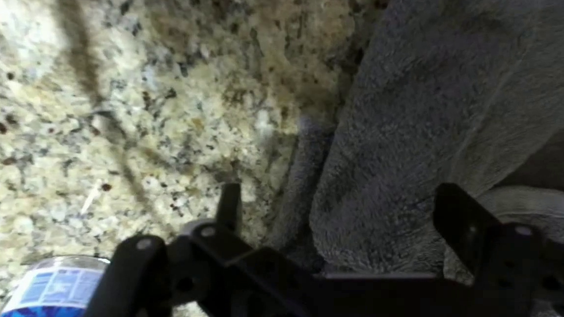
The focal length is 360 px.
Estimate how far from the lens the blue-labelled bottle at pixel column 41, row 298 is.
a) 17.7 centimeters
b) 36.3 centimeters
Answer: a
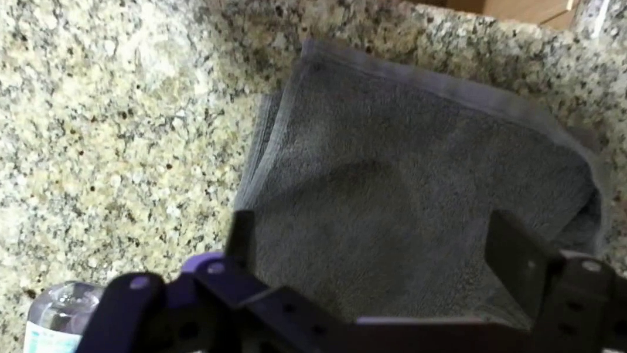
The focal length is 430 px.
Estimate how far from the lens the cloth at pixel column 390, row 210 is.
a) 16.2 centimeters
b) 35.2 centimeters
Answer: b
